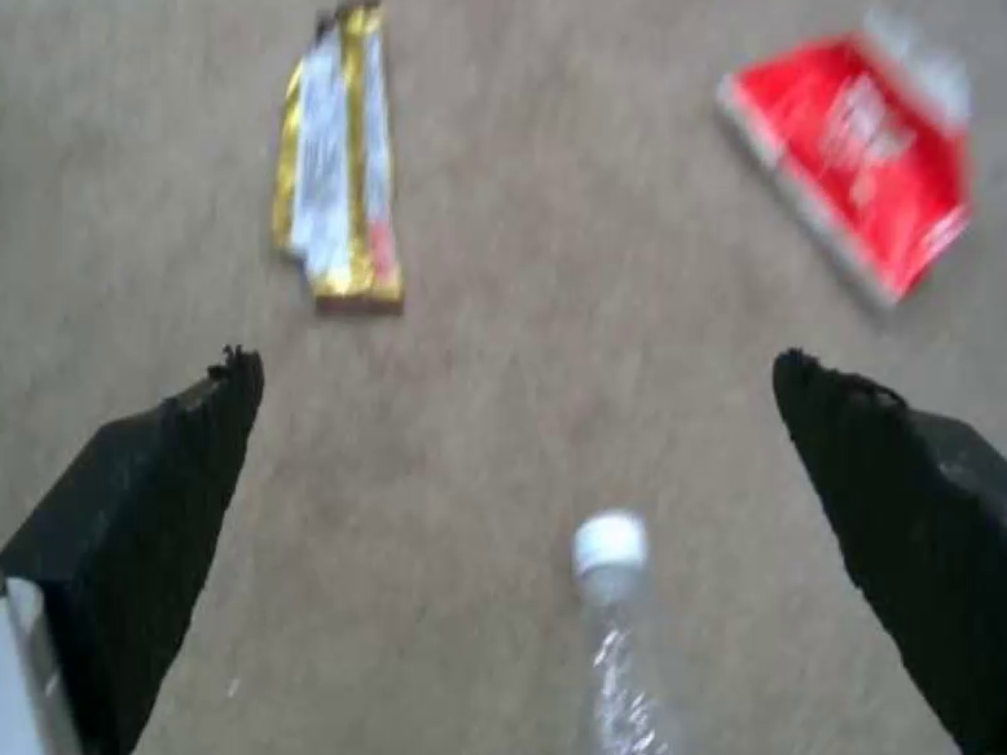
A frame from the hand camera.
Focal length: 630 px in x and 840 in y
**Question:** Any idea how wide the gold wrapper is? Give it in cm. Round it. Reply in plain English.
**Answer:** My estimate is 7 cm.

**Question:** The gold wrapper — real length? Give it in cm. Round it. Reply in plain English.
**Answer:** I'd say 18 cm.

**Question:** I'd like the distance from the camera to the bottle. Give it in cm. Round it. Reply in plain English.
**Answer:** The camera is 28 cm from the bottle.

